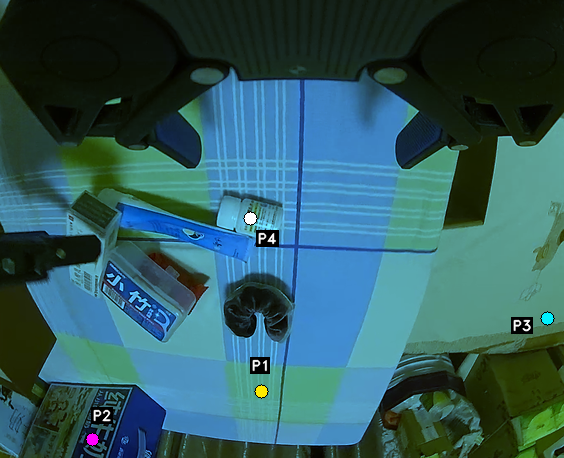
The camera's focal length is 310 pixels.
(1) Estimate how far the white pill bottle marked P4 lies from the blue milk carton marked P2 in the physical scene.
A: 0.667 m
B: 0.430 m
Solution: B
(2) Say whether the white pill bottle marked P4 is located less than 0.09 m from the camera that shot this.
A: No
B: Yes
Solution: A
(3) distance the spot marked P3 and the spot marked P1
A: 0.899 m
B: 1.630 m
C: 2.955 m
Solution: A
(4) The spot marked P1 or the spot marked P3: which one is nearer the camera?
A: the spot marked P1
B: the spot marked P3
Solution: A
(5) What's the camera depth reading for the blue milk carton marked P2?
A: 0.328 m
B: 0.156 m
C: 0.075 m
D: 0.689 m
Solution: A
